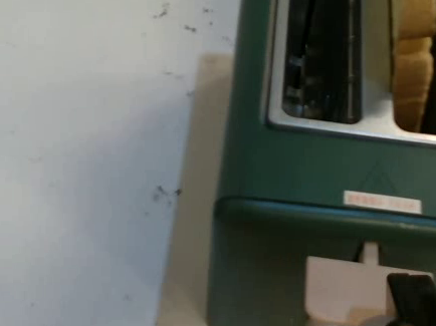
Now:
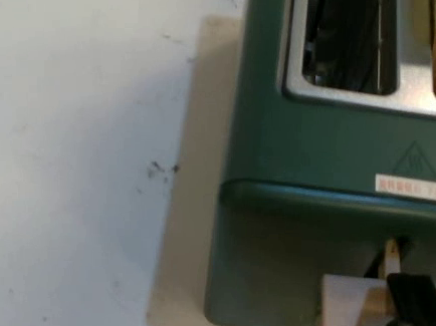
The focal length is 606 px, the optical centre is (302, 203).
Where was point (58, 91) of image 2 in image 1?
[71, 125]
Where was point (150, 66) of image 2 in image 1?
[153, 100]
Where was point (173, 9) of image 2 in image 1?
[173, 48]
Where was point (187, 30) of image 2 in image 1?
[186, 67]
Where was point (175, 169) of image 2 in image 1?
[177, 192]
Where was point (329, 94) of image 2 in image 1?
[303, 124]
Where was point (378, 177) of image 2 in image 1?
[346, 192]
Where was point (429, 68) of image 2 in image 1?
[390, 100]
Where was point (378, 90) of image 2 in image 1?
[347, 119]
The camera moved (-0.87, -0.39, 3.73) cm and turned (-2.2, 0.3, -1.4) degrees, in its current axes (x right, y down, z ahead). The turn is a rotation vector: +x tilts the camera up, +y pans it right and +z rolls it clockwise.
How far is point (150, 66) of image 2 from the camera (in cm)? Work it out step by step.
Same point in image 1: (153, 100)
Lens distortion: small
Corrected for the turn = (153, 100) rotated by (2.2, -0.3, 1.4) degrees = (151, 72)
Disparity in y = 72 - 66 = 6 px, too small to triangulate
Depth ≈ 39.9 cm
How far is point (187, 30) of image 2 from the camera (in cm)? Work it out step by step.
Same point in image 1: (186, 67)
Lens distortion: small
Corrected for the turn = (186, 67) rotated by (2.2, -0.3, 1.4) degrees = (185, 39)
Disparity in y = 39 - 30 = 9 px, too small to triangulate
Depth ≈ 41.9 cm
